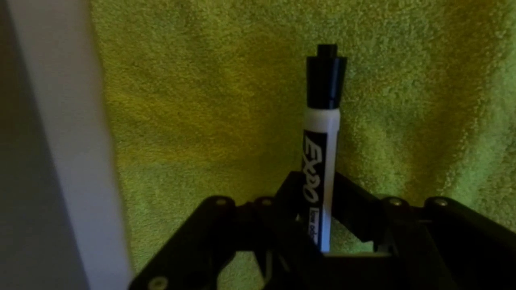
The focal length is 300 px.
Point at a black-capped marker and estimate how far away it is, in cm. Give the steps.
Pixel: (322, 124)
Edge pixels: (302, 147), (336, 149)
Size in pixels = sqrt((336 - 302)^2 + (149 - 147)^2) = 34 px
Actual size: about 1.5 cm
Distance from the camera = focal length * actual size / size in pixels = 300 * 1.5 / 34 = 13.2 cm
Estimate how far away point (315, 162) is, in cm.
13.7
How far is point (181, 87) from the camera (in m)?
0.18
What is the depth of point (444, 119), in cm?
14.5
